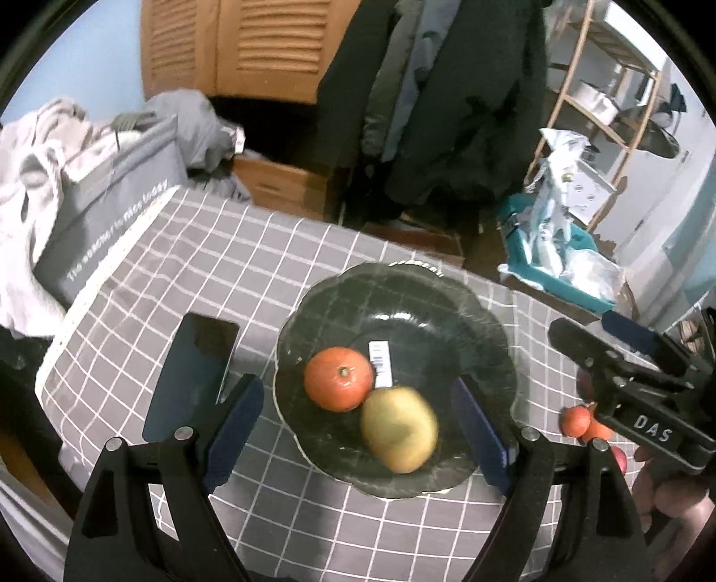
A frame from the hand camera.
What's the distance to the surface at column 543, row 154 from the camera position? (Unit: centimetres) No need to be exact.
54 centimetres
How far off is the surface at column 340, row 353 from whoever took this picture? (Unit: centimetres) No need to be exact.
24 centimetres
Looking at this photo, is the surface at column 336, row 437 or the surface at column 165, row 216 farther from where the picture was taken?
the surface at column 165, row 216
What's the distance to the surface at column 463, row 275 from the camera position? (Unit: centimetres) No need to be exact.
36 centimetres
